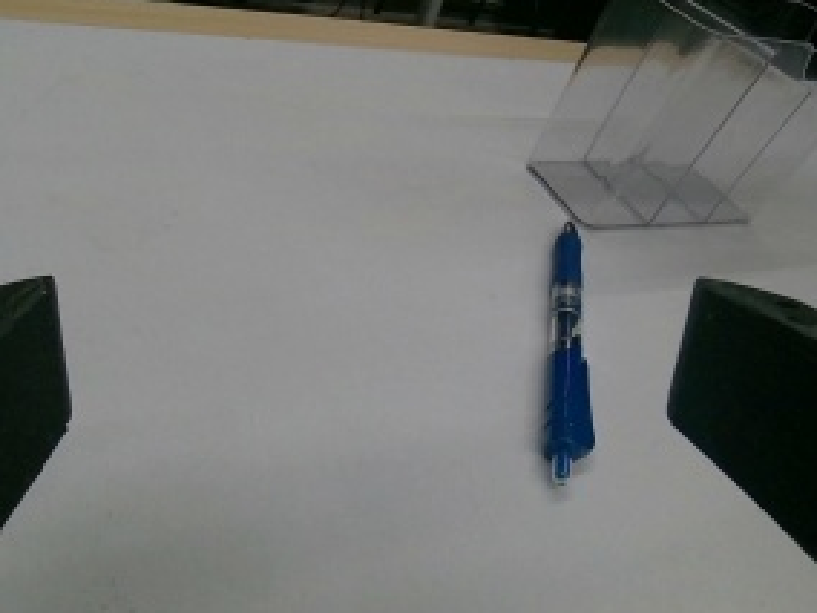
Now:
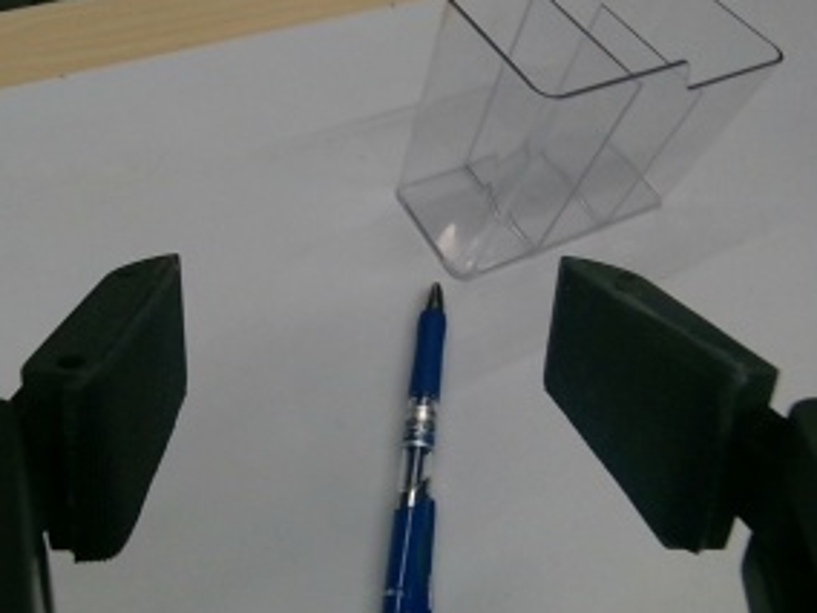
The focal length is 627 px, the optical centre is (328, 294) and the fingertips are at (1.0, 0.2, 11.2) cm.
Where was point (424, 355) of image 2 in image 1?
[564, 259]
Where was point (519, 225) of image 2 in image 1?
[631, 206]
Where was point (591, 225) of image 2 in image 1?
[691, 220]
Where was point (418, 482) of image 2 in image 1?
[571, 334]
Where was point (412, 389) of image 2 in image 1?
[556, 281]
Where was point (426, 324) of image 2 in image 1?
[564, 242]
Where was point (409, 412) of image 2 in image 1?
[556, 293]
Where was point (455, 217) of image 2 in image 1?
[579, 190]
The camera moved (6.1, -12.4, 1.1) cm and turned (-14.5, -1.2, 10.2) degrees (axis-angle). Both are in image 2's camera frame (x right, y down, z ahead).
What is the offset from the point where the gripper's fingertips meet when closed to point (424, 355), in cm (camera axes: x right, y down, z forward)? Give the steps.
Same point in image 1: (564, 259)
Lens distortion: small
With the camera's turn undone = (564, 259) rotated by (14.5, 1.2, -10.2) degrees = (568, 47)
Disparity in y = 47 − 355 = -308 px
Pixels from centre = 47 − 294 = -247 px
Depth = (focal length × move down − pixels from centre × move ahead) / disparity = (627 × (-12.4) − (-247) × 1.1) / (-308) = (-7774.8 − (-271.7)) / (-308) = -7503.1 / (-308) = 24.4 cm
Right of the camera = (x − centre x) × depth / focal length = (424 − 328) × 24.4 / 627 = 3.7 cm
Down from the camera = (y − centre y) × depth / focal length = (355 − 294) × 24.4 / 627 = 2.4 cm
Offset = (right, down, depth) − fingertips = (3.7, 2.4, 24.4) − (1.0, 0.2, 11.2) = (2.7, 2.2, 13.2) cm
Between the fingers? no
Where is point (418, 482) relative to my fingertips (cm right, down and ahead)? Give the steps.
Same point in image 1: (571, 334)
Lens distortion: small
With the camera's turn undone = (571, 334) rotated by (14.5, 1.2, -10.2) degrees = (581, 127)
Disparity in y = 127 − 482 = -355 px
Pixels from centre = 127 − 294 = -167 px
Depth = (focal length × move down − pixels from centre × move ahead) / disparity = (627 × (-12.4) − (-167) × 1.1) / (-355) = (-7774.8 − (-183.7)) / (-355) = -7591.1 / (-355) = 21.4 cm
Right of the camera = (x − centre x) × depth / focal length = (418 − 328) × 21.4 / 627 = 3.1 cm
Down from the camera = (y − centre y) × depth / focal length = (482 − 294) × 21.4 / 627 = 6.4 cm
Offset = (right, down, depth) − fingertips = (3.1, 6.4, 21.4) − (1.0, 0.2, 11.2) = (2.1, 6.2, 10.2) cm
Between the fingers? no
